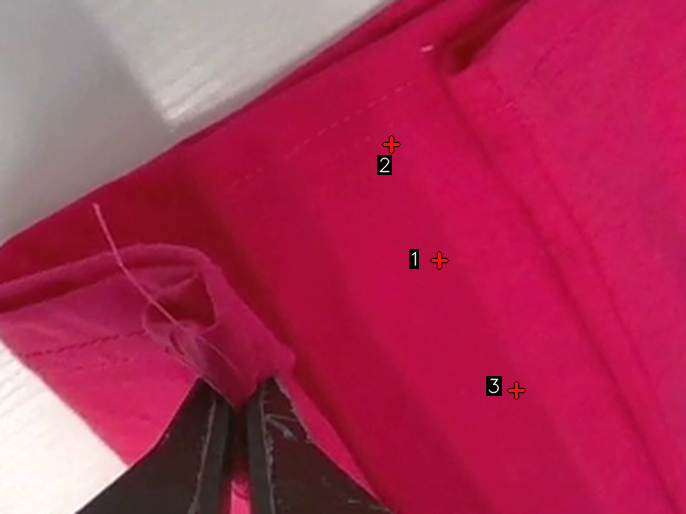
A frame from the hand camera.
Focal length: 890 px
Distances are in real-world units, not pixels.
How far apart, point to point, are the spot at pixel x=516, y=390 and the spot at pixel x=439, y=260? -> Around 4.8 cm, point to point.
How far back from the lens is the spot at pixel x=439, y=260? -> Its depth is about 21.7 cm.
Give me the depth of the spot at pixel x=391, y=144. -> 19.8 cm, roughly.
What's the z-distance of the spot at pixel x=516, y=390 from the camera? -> Roughly 24.2 cm.
